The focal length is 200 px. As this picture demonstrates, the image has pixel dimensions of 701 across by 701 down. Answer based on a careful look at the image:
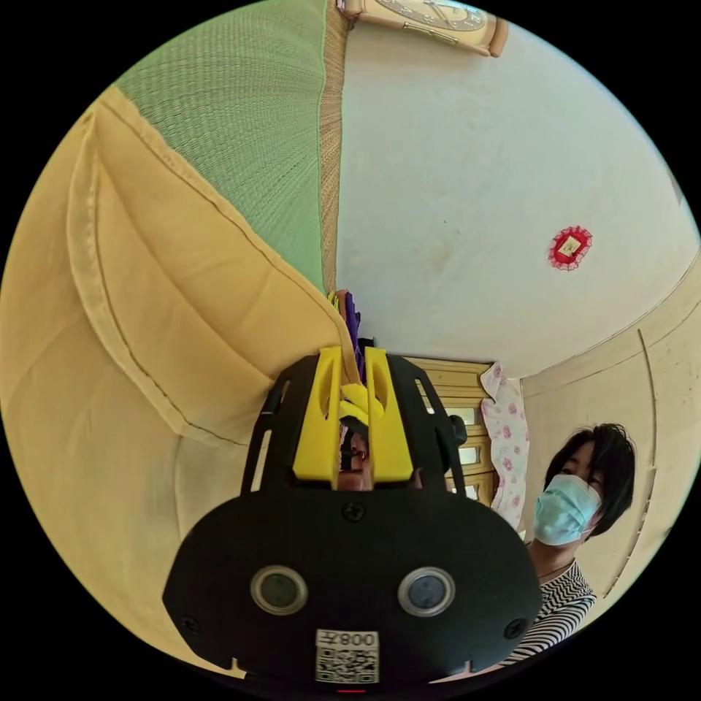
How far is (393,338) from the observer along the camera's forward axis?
1789 millimetres

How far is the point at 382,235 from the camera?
2.703 ft

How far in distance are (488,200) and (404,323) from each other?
1046 mm

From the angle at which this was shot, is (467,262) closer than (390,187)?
No

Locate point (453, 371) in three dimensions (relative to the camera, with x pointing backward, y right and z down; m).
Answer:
(-2.091, 1.088, 0.131)

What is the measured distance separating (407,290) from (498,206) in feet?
2.275

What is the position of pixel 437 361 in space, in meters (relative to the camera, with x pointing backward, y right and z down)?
(-2.119, 0.904, 0.019)

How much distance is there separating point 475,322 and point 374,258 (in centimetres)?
97.4

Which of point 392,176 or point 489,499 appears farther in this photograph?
point 489,499

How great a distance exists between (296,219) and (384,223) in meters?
0.613

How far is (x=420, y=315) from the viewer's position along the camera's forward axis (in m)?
1.424

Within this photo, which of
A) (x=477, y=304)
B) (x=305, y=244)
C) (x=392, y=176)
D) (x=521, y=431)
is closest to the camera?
(x=305, y=244)

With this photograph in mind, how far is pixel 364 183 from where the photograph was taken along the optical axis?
0.597 meters

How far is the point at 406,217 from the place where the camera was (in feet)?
2.361

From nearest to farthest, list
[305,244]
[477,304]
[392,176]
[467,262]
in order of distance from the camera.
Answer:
[305,244]
[392,176]
[467,262]
[477,304]

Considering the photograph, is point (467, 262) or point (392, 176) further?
point (467, 262)

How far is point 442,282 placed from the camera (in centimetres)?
107.1

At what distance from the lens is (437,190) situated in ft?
1.891

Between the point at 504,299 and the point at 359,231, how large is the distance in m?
1.032

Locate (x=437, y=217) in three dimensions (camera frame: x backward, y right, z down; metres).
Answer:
(-0.696, 0.344, -0.585)

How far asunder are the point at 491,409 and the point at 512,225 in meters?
1.887

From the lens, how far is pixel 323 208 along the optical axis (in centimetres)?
47.7

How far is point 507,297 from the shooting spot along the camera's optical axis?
3.583 ft
